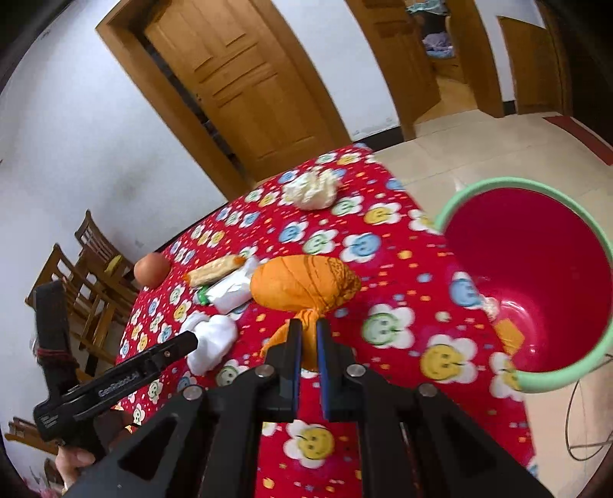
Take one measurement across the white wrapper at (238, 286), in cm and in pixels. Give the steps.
True size ≈ 3.3 cm
Edges: (229, 274), (248, 299)
Size in the image = sqrt((248 - 229)^2 + (299 - 274)^2) = 31 px
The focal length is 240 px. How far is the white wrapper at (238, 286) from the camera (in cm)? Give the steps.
Distance = focal length * true size / size in the image = 240 * 3.3 / 31 = 25.5 cm
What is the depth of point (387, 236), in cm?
21.3
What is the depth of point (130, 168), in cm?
130.4
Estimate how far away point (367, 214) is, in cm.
24.4
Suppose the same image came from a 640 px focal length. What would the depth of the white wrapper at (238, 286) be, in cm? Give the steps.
Distance = focal length * true size / size in the image = 640 * 3.3 / 31 = 68.1 cm
